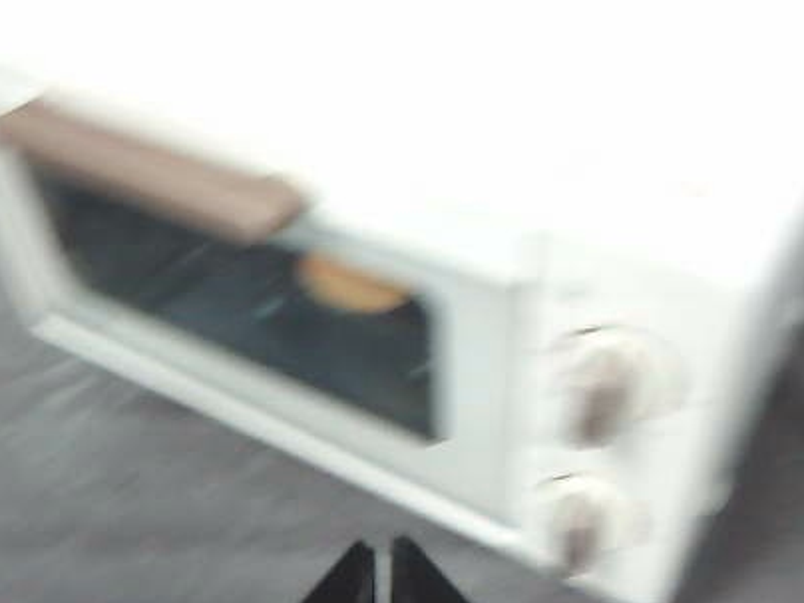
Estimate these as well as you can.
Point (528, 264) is 7 inches above the table.
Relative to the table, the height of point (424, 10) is 8 inches.
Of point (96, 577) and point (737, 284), point (737, 284) is higher.
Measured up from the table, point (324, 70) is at 8 inches.
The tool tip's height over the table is 10 inches.
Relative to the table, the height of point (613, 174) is 8 inches.
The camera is 14 inches above the table.
